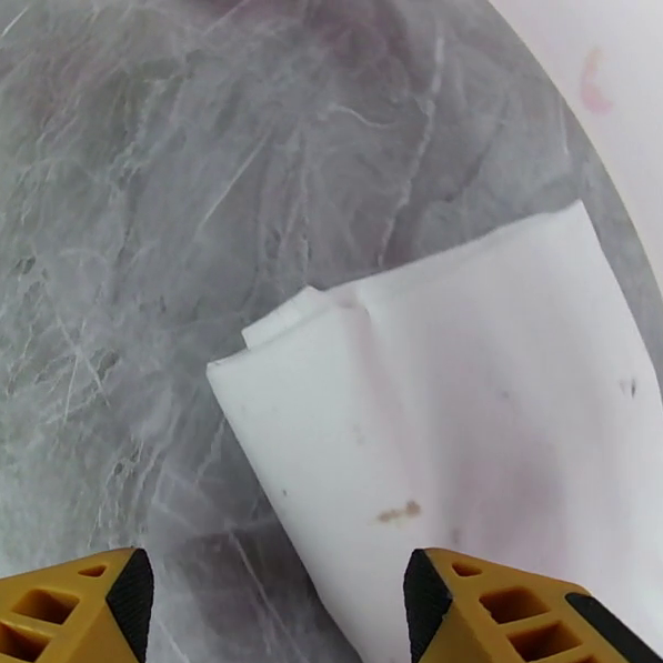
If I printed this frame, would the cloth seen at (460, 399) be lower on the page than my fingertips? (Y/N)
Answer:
N.
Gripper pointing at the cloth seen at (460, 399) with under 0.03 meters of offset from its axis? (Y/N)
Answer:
N
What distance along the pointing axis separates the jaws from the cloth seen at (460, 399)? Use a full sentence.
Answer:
Along where the gripper points, the separation between its tips and the cloth seen at (460, 399) is 81 millimeters.
